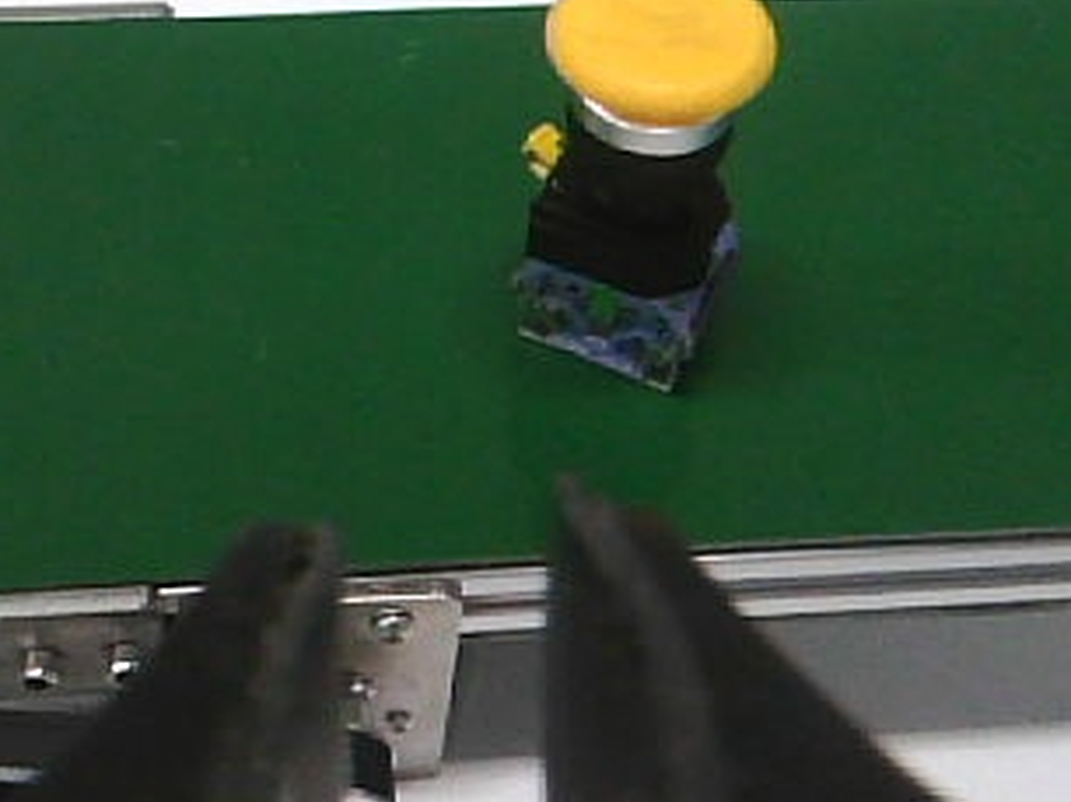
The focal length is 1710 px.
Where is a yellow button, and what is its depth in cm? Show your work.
Location: (663, 43)
Endpoints: (547, 42), (775, 42)
Span in the image = 775 - 547 = 228 px
Real span ≈ 3.7 cm
Depth = focal length * real span / span in the image = 1710 * 3.7 / 228 = 27.8 cm
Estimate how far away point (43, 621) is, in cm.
28.9
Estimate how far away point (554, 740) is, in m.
0.115
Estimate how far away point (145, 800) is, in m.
0.078
